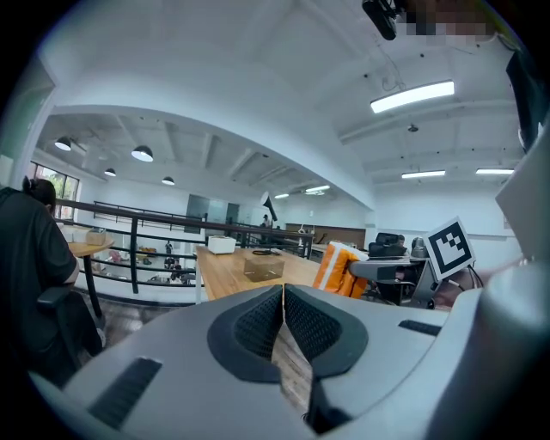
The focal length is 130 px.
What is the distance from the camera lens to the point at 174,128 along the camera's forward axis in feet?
9.348

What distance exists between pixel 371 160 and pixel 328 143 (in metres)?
1.944

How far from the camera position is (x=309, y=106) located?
7.163 feet

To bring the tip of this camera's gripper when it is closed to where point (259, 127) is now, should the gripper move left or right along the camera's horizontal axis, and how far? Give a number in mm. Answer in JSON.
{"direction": "left", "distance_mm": 278}

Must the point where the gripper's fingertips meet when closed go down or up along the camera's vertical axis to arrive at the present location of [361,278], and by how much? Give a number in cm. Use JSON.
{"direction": "down", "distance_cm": 4.4}

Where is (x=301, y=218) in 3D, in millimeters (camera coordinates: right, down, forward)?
(1101, -93, 6367)

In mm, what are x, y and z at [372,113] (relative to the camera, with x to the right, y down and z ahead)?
(1957, -2238, 1915)

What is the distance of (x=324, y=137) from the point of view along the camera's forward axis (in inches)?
97.83

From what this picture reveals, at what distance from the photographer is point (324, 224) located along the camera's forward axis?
565.8 cm

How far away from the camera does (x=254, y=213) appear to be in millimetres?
6562

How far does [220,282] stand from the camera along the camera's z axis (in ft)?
1.835

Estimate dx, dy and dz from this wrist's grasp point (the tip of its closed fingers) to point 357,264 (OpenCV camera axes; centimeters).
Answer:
(11.8, 1.7, 7.5)

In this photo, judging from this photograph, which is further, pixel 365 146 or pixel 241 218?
pixel 241 218

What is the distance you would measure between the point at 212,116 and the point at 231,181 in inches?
200.02

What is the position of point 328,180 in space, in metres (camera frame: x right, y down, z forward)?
(1.018, -0.831, 2.512)

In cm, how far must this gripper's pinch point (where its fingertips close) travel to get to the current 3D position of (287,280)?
68.0

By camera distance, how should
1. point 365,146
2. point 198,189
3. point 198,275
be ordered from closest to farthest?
point 198,275 < point 365,146 < point 198,189

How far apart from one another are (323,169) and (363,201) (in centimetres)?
213.0

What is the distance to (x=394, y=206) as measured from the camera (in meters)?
3.772

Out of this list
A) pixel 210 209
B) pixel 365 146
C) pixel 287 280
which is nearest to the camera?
pixel 287 280

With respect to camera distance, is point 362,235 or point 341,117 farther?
point 362,235

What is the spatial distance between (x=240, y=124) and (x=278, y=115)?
0.761 metres

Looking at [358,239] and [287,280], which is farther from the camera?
[358,239]

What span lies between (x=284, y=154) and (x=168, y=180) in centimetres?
501.6

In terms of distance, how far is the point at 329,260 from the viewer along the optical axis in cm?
21.5

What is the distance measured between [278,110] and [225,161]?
3971 millimetres

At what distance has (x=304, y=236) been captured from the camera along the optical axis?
222.6cm
